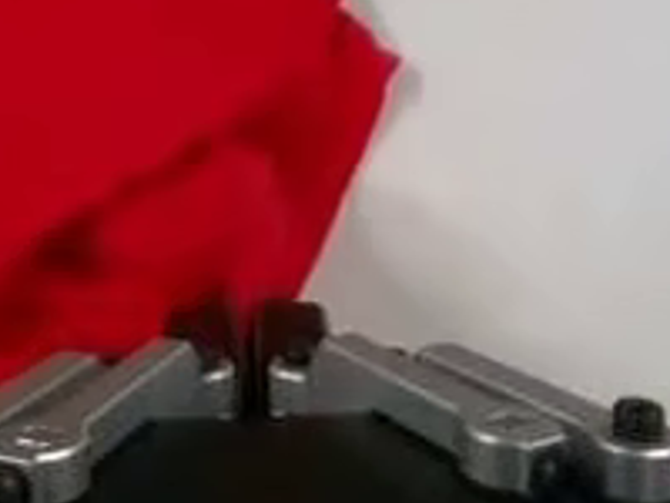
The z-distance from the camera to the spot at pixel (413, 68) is 36 cm.
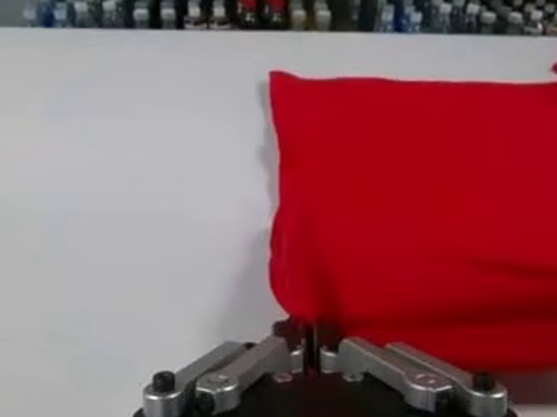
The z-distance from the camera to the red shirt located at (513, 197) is 34 cm.
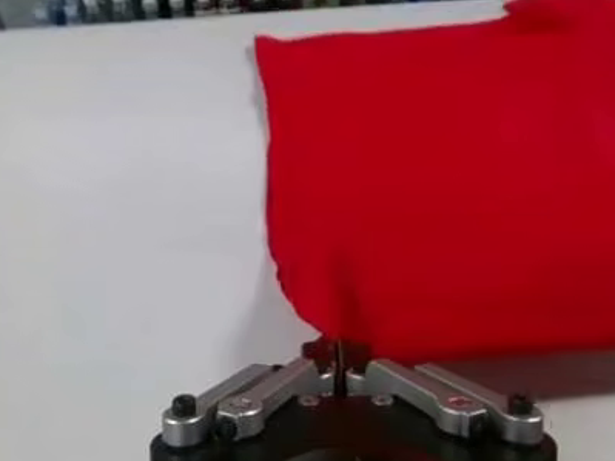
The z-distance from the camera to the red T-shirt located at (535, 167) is 38 cm.
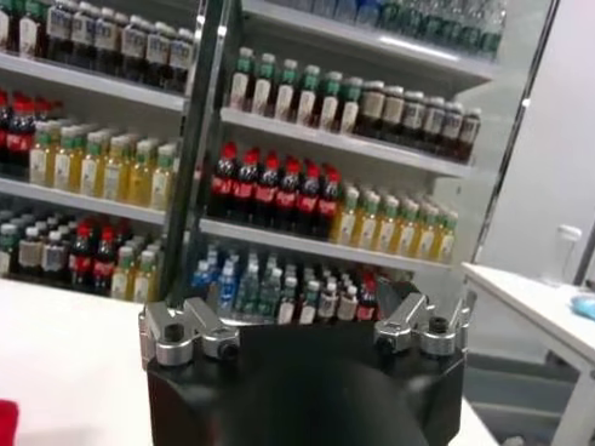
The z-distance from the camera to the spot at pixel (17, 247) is 126 cm.
